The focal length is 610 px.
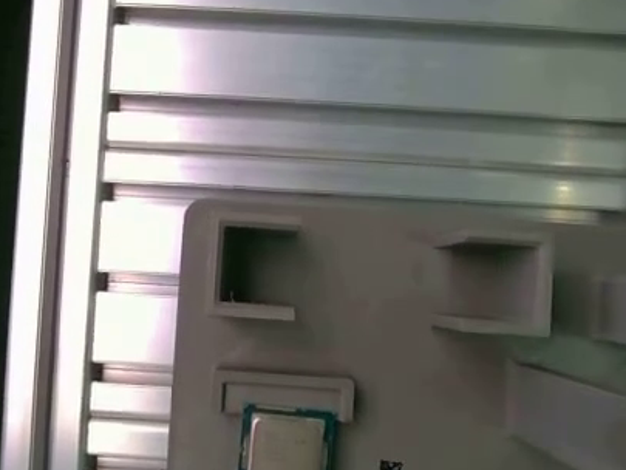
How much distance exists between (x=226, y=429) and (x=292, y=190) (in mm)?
107

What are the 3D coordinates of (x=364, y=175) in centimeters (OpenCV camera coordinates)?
(2.2, -2.6, 27.6)

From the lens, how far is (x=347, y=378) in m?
0.261

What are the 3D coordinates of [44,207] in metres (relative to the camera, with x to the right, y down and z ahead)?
(-0.119, -0.012, 0.260)

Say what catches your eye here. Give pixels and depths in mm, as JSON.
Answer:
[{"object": "cpu", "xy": [285, 453], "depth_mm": 243}]

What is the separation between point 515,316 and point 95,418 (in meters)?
0.182

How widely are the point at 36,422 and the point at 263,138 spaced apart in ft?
0.529

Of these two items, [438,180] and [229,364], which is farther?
[438,180]

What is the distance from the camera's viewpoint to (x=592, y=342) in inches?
10.78

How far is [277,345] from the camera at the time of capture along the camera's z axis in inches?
10.22

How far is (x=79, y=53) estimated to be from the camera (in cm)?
26.8

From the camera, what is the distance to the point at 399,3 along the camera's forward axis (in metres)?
0.282

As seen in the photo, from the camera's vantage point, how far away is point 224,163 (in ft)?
0.887

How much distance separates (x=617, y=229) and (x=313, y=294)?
0.445 ft

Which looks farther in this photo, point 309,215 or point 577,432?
point 309,215

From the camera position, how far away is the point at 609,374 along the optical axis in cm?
27.4

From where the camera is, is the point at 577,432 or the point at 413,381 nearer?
the point at 577,432

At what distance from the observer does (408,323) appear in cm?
26.6
